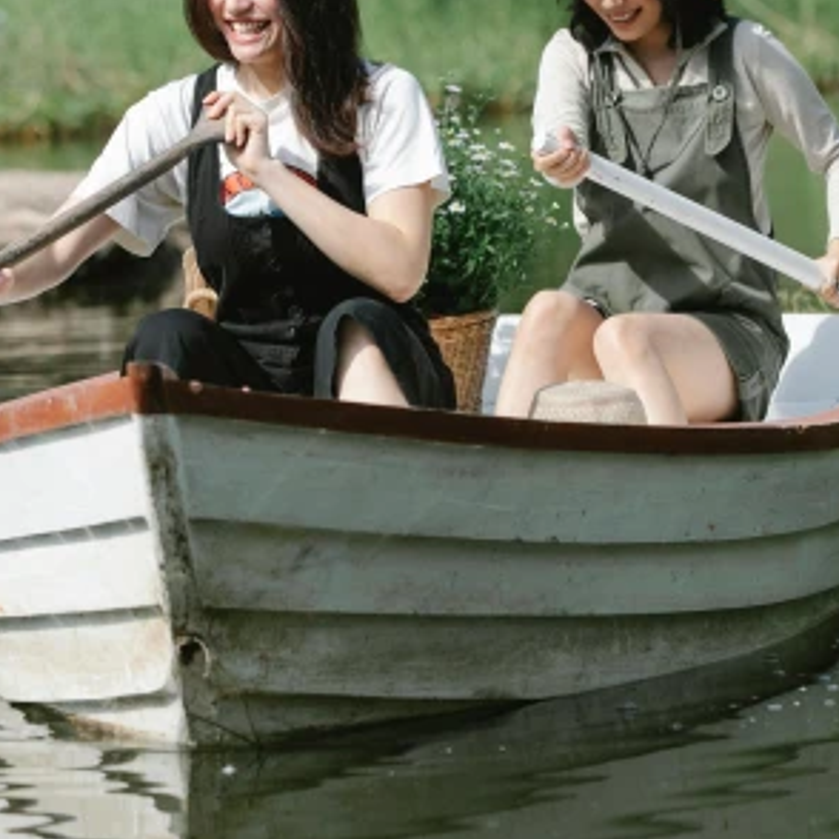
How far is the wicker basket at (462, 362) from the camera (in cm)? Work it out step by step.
Endpoints: (462, 313), (462, 412)
Physical size ~ 21.7 cm
Apparent size = 412 - 313 = 99 px
Focal length ~ 6550 px
Distance from the camera = focal length * physical size / apparent size = 6550 * 21.7 / 99 = 1435.7 cm
